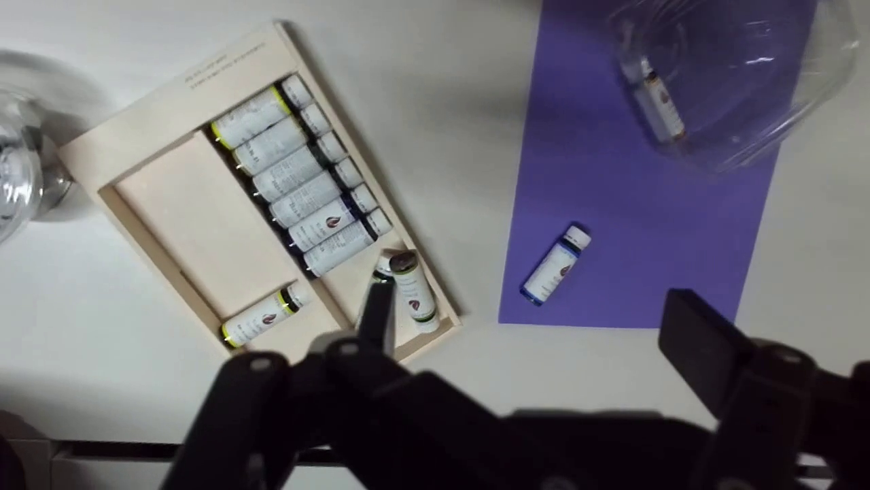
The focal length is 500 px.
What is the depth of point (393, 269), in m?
0.40
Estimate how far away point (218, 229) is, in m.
0.40
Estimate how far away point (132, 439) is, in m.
0.44
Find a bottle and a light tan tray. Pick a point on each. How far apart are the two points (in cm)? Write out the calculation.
Bottle: pixel (349, 242), depth ≈ 40.4 cm
Light tan tray: pixel (149, 169), depth ≈ 38.3 cm
Gap across the image ≈ 15.9 cm
Depth gap = 40.4 - 38.3 = 2.1 cm
Straight-line distance = √(gap across the image² + depth gap²) = √(15.9² + 2.1²) = 16.0 cm
